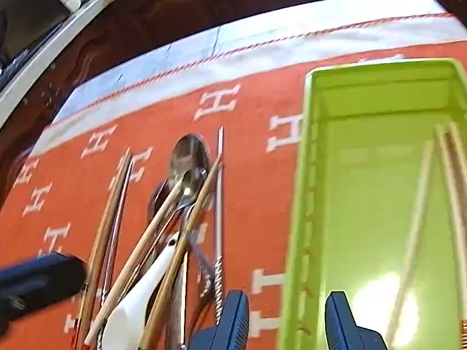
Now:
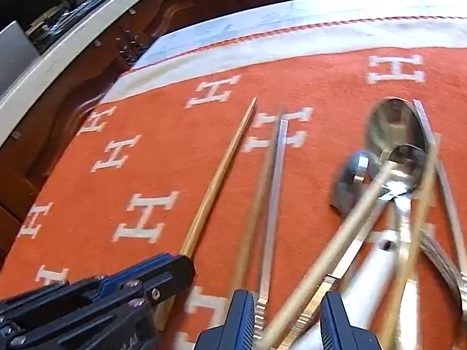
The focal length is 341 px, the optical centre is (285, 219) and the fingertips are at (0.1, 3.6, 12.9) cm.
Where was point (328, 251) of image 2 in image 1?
[133, 252]
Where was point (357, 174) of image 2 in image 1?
[156, 197]
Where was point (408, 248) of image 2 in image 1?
[180, 243]
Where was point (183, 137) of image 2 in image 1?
[77, 182]
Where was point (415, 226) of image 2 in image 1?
[186, 228]
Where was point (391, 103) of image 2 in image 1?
[185, 139]
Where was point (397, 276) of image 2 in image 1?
[171, 264]
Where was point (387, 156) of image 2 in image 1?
[179, 179]
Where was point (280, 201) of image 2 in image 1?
[120, 223]
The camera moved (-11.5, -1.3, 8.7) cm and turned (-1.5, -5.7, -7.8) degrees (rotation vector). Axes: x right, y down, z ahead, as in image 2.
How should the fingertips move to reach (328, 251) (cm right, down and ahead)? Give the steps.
In image 1: (133, 252)
Lens distortion: too large to triangulate
Depth by eye ≈ 17.1 cm
Right of the camera = (x - centre x) · depth / focal length = (328 - 285) · 17.1 / 341 = 2.2 cm
Down from the camera = (y - centre y) · depth / focal length = (251 - 219) · 17.1 / 341 = 1.6 cm
From the fingertips = (right, down, depth) - fingertips = (2.2, 1.6, 17.1) - (0.1, 3.6, 12.9) = (2.1, -2.0, 4.2) cm
Between the fingers? no
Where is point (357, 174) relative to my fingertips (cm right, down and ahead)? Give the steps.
In image 1: (156, 197)
Lens distortion: small
Without the rotation = (156, 197) rotated by (1.5, 5.7, 7.8) degrees = (198, 174)
Disparity in x = 198 - 357 = -159 px
Pixels from centre = 198 - 285 = -87 px
Depth = (focal length · move right - pixels from centre · move ahead) / disparity = (341 · (-11.5) - (-87) · 8.7) / (-159) = (-3921.5 - (-756.9)) / (-159) = -3164.6 / (-159) = 19.9 cm
Right of the camera = (x - centre x) · depth / focal length = (357 - 285) · 19.9 / 341 = 4.2 cm
Down from the camera = (y - centre y) · depth / focal length = (174 - 219) · 19.9 / 341 = -2.6 cm
From the fingertips = (right, down, depth) - fingertips = (4.2, -2.6, 19.9) - (0.1, 3.6, 12.9) = (4.1, -6.2, 7.0) cm
Between the fingers? no
